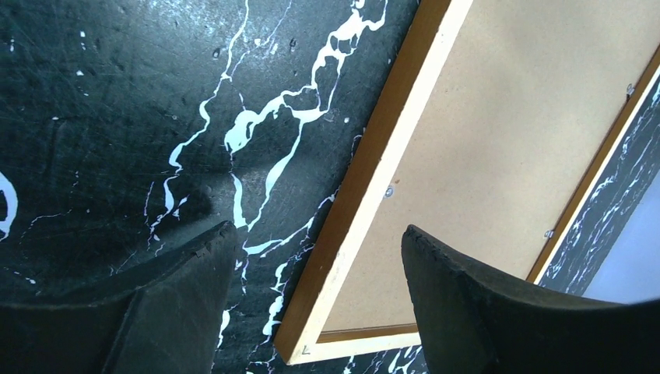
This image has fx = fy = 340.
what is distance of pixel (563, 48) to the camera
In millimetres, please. 252 millimetres
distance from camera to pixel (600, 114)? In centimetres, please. 33.4 centimetres
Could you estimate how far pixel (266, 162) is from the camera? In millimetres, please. 164 millimetres
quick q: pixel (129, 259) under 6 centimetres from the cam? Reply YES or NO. NO
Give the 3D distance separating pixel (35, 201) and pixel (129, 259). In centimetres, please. 4.1 centimetres
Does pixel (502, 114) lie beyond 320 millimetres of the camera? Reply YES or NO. NO
